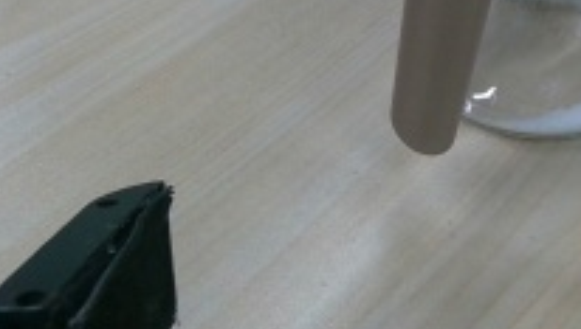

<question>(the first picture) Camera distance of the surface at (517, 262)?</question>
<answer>Relative to the camera, the surface at (517, 262) sits at a depth of 15.6 cm.</answer>
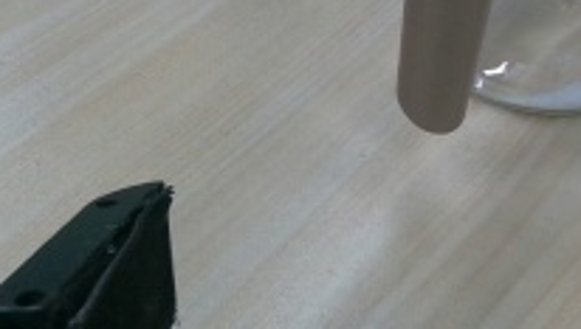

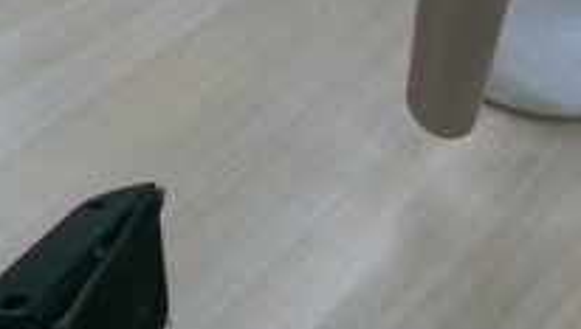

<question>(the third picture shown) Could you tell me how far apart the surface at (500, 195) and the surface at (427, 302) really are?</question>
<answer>A string stretched from the surface at (500, 195) to the surface at (427, 302) would measure 3.7 cm.</answer>
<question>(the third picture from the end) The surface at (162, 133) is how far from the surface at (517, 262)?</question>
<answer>Measured point to point, the surface at (517, 262) and the surface at (162, 133) are 11.1 cm apart.</answer>
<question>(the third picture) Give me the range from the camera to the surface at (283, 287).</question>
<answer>Judging by eye, the surface at (283, 287) is 14.7 cm from the camera.</answer>
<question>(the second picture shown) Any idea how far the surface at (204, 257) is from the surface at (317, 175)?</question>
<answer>As the crow flies, the surface at (204, 257) to the surface at (317, 175) is 3.7 cm.</answer>
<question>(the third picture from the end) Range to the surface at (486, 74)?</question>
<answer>The depth of the surface at (486, 74) is 19.5 cm.</answer>
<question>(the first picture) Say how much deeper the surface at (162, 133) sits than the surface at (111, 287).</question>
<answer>The surface at (162, 133) sits deeper in the scene than the surface at (111, 287), by 11.4 cm.</answer>
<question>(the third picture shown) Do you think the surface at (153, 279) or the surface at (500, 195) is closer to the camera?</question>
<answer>In the depth comparison of the surface at (153, 279) and the surface at (500, 195), the closer one is the surface at (153, 279).</answer>
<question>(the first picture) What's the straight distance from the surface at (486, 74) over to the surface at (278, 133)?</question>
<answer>The estimated distance from the surface at (278, 133) to the surface at (486, 74) is 7.1 cm.</answer>
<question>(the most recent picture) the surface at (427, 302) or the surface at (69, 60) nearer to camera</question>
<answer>Comparing the surface at (427, 302) with the surface at (69, 60), the nearer to the camera is the surface at (427, 302).</answer>
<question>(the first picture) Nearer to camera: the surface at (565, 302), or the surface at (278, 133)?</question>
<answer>Between the surface at (565, 302) and the surface at (278, 133), the one closer to the camera is the surface at (565, 302).</answer>
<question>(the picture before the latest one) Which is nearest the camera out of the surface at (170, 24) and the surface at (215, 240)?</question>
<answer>Comparing the surface at (170, 24) and the surface at (215, 240), the smaller distance from the camera belongs to the surface at (215, 240).</answer>
